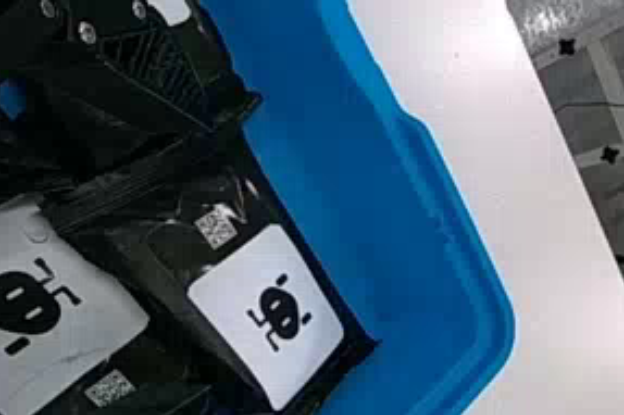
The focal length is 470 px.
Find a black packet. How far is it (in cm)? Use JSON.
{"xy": [179, 220], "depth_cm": 18.8}
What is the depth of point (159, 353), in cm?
19.2
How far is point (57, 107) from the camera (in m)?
0.173
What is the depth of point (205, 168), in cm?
20.3
